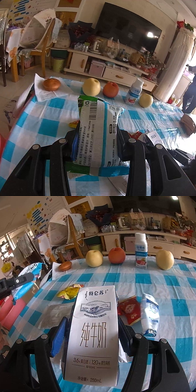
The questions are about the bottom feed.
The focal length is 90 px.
How wide is the yellow wrapper at (x=69, y=293), so I know how far to open the claw? A rough figure will do.

Maybe 4 cm.

From the camera, how far is the yellow wrapper at (x=69, y=293)? A rough figure will do.

It's roughly 26 cm from the lens.

Let me know the depth of the white milk carton at (x=93, y=331). A rough figure will do.

Its depth is about 9 cm.

